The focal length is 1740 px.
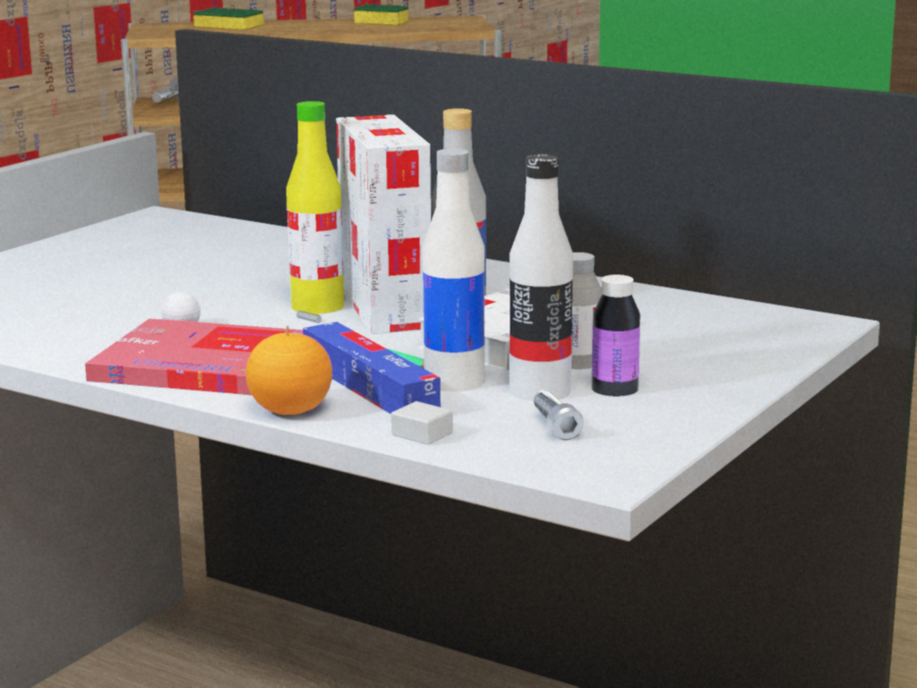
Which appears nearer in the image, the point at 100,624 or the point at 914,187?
the point at 914,187

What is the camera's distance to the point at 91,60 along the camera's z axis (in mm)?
4878

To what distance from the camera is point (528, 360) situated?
1.656m

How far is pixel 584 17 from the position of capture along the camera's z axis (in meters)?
6.745

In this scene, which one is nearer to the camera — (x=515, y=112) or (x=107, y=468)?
(x=515, y=112)

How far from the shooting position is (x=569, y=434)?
1.566 meters

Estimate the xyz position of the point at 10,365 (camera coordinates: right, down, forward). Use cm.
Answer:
(-46.0, 2.3, 178.4)

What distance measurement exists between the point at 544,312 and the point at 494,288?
1.313 feet

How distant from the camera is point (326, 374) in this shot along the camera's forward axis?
1617 millimetres

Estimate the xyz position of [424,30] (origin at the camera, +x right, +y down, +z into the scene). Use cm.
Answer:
(-6.3, -58.4, 323.5)

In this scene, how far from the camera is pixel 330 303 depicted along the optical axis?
1.942m

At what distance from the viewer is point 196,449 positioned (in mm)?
3218

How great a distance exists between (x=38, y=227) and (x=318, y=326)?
640mm

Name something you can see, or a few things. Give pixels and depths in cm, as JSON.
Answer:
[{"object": "box", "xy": [181, 356], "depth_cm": 174.1}]

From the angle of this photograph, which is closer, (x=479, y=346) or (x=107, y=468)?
(x=479, y=346)

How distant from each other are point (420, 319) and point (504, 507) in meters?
0.375

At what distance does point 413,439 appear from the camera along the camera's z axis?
5.142 feet

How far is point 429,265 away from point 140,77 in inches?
139.74
